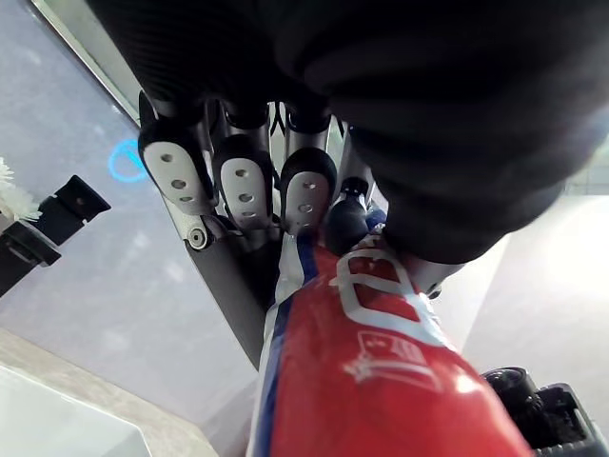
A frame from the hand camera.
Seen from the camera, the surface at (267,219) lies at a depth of 13.2 cm.
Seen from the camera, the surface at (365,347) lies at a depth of 6.4 cm.
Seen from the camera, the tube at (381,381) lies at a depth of 5.5 cm.
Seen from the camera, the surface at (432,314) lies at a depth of 7.8 cm.
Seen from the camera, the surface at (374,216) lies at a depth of 13.2 cm.
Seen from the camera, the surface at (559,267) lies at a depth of 103.0 cm.
